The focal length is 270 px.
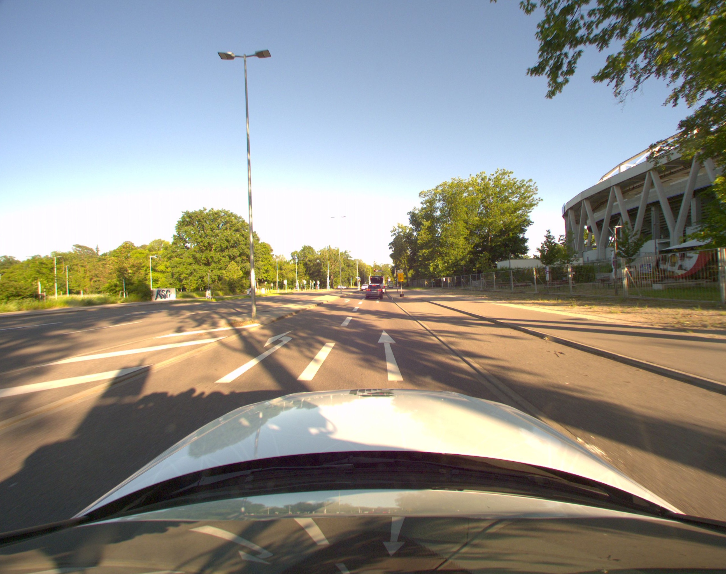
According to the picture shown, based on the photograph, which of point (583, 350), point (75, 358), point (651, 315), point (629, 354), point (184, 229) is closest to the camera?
point (629, 354)

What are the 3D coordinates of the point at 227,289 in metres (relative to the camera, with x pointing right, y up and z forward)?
(-25.40, -0.75, 48.92)

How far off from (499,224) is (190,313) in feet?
178

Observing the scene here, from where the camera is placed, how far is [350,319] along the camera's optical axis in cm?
1260

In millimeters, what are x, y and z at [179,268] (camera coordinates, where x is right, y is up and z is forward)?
(-38435, 3419, 55374)

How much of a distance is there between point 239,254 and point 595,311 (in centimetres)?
6870

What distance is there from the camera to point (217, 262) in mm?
61030

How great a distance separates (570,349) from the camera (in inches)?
222

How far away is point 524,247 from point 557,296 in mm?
43659

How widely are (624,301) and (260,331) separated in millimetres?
15391

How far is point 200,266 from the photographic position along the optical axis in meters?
57.7

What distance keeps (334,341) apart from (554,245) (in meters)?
26.9

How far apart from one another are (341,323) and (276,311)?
5.35 metres

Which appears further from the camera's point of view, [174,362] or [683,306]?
[683,306]

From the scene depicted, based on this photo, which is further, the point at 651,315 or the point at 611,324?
the point at 651,315

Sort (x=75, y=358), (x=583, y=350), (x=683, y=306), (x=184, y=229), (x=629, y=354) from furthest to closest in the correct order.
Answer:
(x=184, y=229) → (x=683, y=306) → (x=75, y=358) → (x=583, y=350) → (x=629, y=354)

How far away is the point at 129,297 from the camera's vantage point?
28714 millimetres

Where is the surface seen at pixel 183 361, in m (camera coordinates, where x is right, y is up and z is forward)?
(-3.88, -1.58, 5.72)

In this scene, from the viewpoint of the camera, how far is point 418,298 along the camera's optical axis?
25.5m

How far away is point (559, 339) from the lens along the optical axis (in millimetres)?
6395

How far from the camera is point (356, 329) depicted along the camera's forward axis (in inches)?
377

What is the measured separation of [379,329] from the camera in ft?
31.8

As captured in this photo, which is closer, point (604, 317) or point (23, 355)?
point (23, 355)
